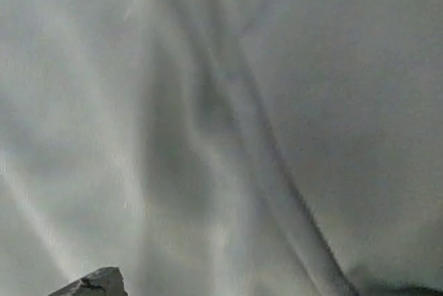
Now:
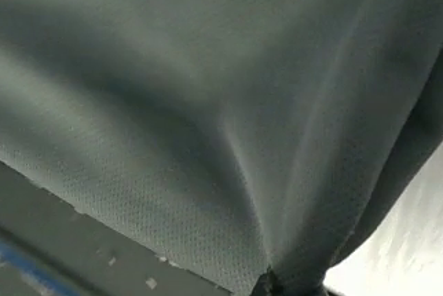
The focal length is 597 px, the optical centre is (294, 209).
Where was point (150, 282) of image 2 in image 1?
out of view
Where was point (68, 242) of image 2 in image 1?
out of view
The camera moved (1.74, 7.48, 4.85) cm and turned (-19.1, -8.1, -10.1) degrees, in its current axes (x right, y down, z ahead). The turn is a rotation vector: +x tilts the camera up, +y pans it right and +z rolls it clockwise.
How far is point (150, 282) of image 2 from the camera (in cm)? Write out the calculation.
In image 1: out of view, so can't triangulate
Depth ≈ 25.0 cm
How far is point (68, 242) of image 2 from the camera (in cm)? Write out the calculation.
In image 1: out of view, so can't triangulate
Depth ≈ 26.7 cm
